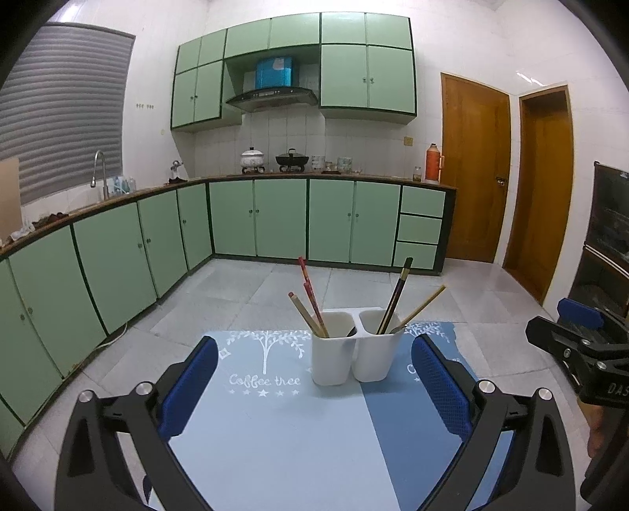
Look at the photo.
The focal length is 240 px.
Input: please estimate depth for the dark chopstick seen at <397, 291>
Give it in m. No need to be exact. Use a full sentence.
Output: Relative to the camera, the dark chopstick seen at <397, 291> sits at a depth of 0.40 meters.
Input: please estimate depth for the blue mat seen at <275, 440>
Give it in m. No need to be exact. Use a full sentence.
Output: Relative to the camera, the blue mat seen at <275, 440> sits at a depth of 0.29 meters.
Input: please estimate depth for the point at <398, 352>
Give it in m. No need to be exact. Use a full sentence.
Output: Relative to the camera, the point at <398, 352> sits at a depth of 0.47 meters.
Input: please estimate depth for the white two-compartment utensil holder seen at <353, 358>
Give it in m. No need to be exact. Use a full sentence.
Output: Relative to the camera, the white two-compartment utensil holder seen at <353, 358> sits at a depth of 0.40 meters.
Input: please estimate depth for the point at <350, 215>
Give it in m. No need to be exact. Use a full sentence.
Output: Relative to the camera, the point at <350, 215> sits at a depth of 1.89 meters.
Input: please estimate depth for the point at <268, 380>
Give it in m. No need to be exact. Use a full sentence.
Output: Relative to the camera, the point at <268, 380> sits at a depth of 0.40 meters.
